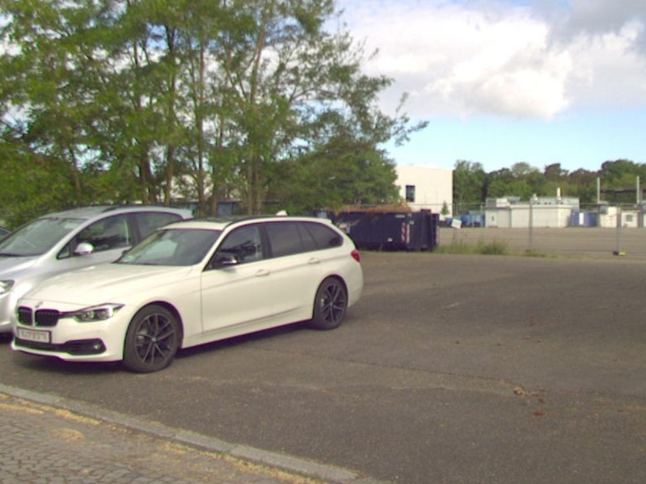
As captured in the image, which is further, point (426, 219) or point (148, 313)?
point (426, 219)

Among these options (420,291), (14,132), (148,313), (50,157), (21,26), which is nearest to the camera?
(148,313)

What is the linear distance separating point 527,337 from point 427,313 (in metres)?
2.38

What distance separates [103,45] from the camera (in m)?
17.7

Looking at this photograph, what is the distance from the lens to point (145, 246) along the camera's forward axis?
32.0 feet

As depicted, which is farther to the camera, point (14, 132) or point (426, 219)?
point (426, 219)

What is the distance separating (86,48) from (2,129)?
2.79m

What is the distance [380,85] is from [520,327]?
13361 millimetres

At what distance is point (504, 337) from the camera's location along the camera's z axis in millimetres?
9342

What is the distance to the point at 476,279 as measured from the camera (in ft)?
52.0

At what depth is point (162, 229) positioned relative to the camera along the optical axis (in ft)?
31.7

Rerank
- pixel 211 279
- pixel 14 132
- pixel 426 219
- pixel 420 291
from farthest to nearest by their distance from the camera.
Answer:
pixel 426 219 > pixel 14 132 > pixel 420 291 > pixel 211 279

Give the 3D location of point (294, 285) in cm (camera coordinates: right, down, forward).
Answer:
(-33, 49, 952)

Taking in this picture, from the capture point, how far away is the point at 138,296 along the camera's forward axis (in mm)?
7839

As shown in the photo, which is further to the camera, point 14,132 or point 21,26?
point 14,132

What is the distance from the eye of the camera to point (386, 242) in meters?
31.9

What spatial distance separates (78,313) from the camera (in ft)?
25.3

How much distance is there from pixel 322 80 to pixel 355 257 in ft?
39.7

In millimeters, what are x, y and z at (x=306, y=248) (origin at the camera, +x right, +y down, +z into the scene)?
(-194, 75, 9975)

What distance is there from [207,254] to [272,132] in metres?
12.7

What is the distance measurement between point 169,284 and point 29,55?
10.8m

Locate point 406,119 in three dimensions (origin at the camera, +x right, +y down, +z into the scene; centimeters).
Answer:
(235, -337, 2255)

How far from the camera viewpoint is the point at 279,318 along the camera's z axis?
30.7 ft
